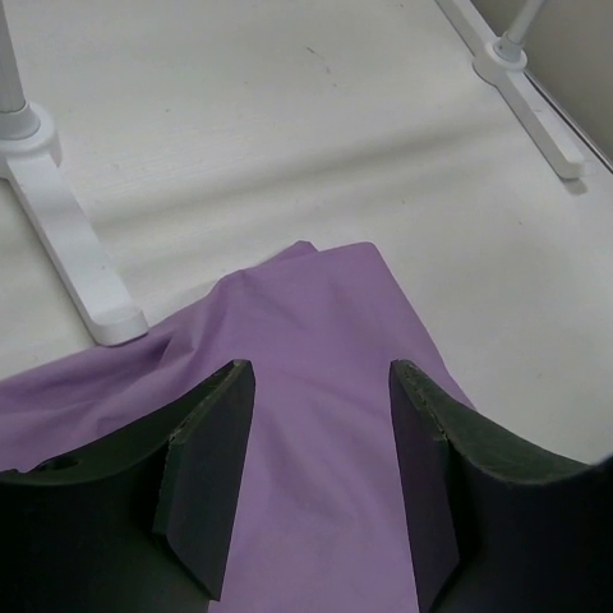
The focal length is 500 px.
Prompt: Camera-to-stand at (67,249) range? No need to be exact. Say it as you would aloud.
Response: Thirty-two centimetres

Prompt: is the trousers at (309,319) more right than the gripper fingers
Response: No

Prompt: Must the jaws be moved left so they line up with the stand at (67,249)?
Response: Yes

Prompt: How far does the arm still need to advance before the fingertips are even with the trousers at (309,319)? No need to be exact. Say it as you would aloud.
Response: Fourteen centimetres

